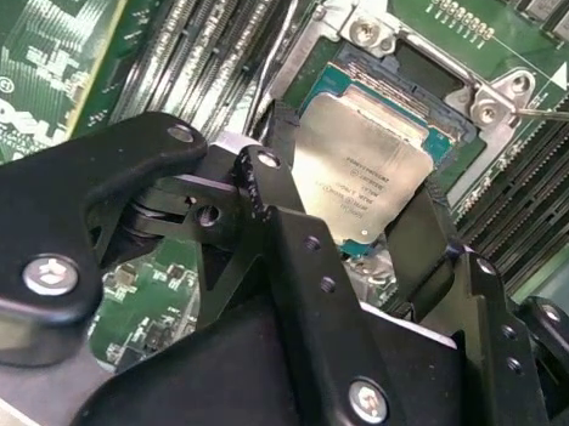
I'm wondering how far the cpu at 364,175 is from point 223,318. Report lengths in cm. -> roughly 8 cm
Can you tell how much farther the camera is from point 277,80 than from point 227,234, in cm? -> roughly 4 cm
How far does point 227,234 sit from point 240,141, in cm? -> roughly 3 cm
From the camera, how far is the cpu at 364,175, in cm? -> roughly 15 cm
Work out whether point 50,177 or point 240,141 is the more distant one. -> point 240,141
